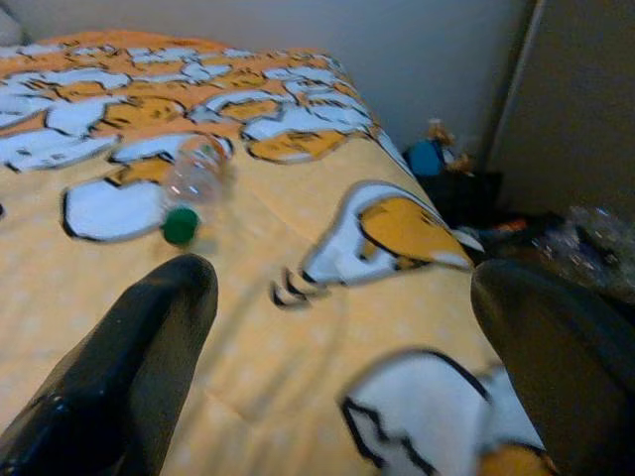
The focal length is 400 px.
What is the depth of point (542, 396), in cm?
7.8
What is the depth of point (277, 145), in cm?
46.8
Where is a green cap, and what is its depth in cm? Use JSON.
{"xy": [180, 224], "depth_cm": 28.9}
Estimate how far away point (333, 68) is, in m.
0.88
